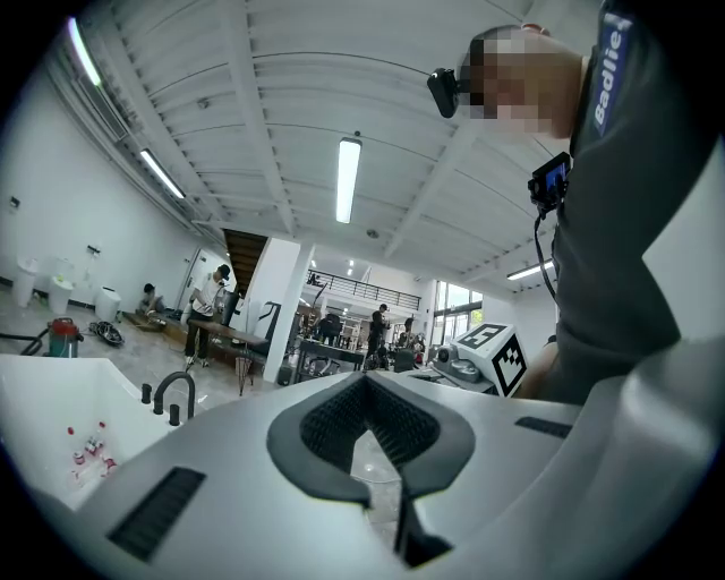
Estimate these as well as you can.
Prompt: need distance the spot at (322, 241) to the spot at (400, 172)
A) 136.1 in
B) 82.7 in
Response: B)

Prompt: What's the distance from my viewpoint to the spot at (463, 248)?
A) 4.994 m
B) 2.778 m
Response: B)

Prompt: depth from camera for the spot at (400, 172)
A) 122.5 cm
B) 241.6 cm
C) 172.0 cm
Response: C)

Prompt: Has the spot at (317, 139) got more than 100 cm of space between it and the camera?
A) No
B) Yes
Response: B)

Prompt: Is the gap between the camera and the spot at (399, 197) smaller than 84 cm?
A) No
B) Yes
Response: A)

